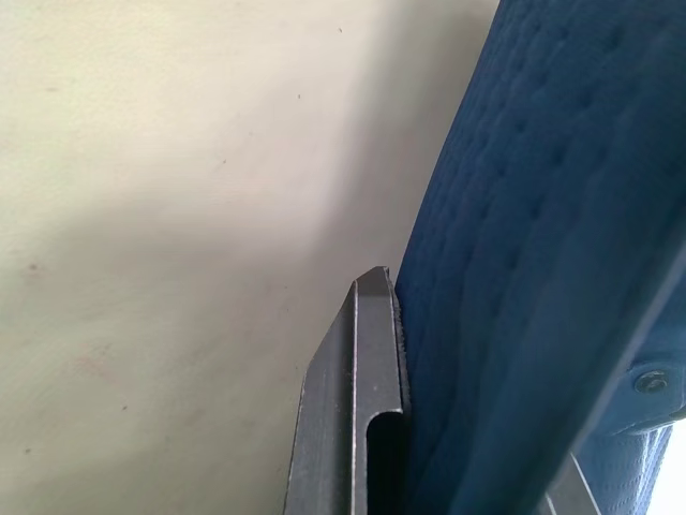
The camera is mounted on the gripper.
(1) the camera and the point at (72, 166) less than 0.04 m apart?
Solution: no
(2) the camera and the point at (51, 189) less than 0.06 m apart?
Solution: no
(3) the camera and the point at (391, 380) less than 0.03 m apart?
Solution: no
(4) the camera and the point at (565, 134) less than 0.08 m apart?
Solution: yes
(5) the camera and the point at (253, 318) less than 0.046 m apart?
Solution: no
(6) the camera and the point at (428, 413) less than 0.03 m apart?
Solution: no
